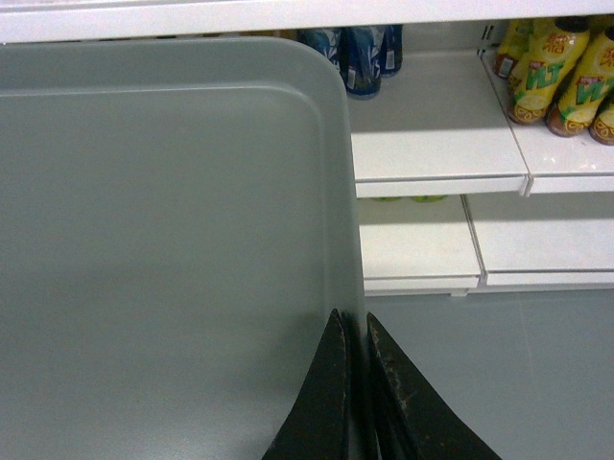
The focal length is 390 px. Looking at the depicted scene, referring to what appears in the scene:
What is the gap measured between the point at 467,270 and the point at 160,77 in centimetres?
80.8

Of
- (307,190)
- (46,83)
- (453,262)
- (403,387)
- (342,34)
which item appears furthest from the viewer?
(453,262)

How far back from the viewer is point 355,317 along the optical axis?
94mm

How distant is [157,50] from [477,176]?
605mm

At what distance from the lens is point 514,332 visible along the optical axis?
3.023ft

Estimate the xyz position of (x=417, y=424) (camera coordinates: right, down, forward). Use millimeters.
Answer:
(17, 31, 64)

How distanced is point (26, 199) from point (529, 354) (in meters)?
1.010

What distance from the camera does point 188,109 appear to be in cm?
14.5

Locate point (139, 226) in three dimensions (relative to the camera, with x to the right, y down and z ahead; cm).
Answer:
(-5.6, -0.3, 12.4)

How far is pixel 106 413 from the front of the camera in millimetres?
96

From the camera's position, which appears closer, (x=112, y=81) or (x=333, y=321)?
(x=333, y=321)

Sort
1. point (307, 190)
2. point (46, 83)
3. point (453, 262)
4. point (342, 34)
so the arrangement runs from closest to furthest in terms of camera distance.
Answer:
1. point (307, 190)
2. point (46, 83)
3. point (342, 34)
4. point (453, 262)

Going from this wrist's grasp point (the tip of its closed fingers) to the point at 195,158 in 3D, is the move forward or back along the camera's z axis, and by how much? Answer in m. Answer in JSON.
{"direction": "forward", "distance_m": 0.034}

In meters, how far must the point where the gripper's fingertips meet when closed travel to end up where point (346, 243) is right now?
0.021

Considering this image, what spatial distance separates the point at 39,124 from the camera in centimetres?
14.7

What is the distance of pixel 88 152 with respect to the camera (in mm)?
139

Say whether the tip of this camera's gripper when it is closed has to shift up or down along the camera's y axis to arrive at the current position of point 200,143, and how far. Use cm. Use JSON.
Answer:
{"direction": "up", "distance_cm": 5.6}

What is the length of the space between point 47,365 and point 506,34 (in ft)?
3.079

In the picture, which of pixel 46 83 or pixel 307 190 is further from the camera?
pixel 46 83

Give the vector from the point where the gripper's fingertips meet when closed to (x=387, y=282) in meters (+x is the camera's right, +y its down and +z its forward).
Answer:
(0.152, 0.078, 0.748)

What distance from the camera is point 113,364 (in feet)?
0.334

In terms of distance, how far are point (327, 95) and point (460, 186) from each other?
1.899 feet

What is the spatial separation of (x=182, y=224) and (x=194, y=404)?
0.183 ft

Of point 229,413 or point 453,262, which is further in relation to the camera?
point 453,262

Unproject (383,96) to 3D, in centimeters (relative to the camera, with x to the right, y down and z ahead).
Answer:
(13.8, -28.1, 76.9)

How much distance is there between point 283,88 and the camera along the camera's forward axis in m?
0.146

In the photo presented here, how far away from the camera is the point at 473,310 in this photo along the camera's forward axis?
95.9 cm
